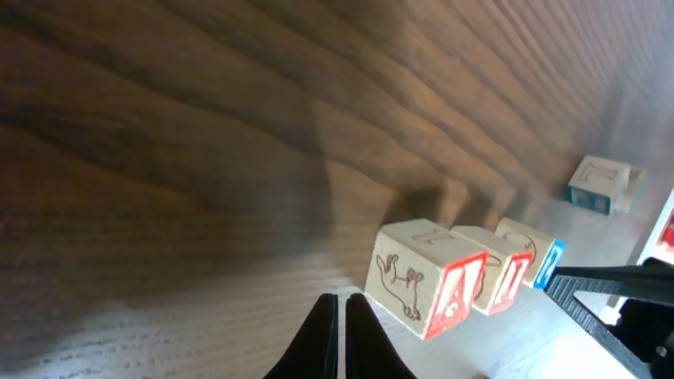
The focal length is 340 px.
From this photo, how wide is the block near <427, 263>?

Roughly 0.041 meters.

